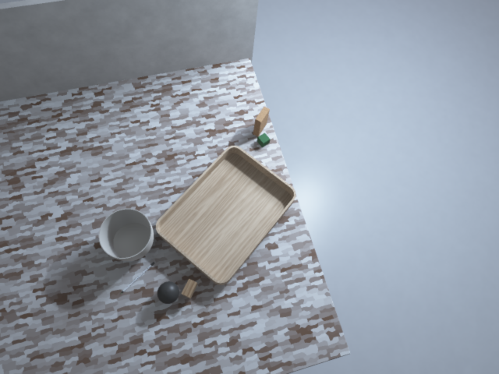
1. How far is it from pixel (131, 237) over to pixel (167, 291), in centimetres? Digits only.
22.1
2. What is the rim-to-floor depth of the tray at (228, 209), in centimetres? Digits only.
4.3
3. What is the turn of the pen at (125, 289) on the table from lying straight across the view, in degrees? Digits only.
46
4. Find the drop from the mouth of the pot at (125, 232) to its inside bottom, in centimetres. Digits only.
9.5
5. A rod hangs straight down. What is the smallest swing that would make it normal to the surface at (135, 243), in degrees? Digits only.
0
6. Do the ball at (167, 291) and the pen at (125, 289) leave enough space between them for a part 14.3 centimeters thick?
No
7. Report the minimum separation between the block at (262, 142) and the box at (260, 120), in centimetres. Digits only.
1.0
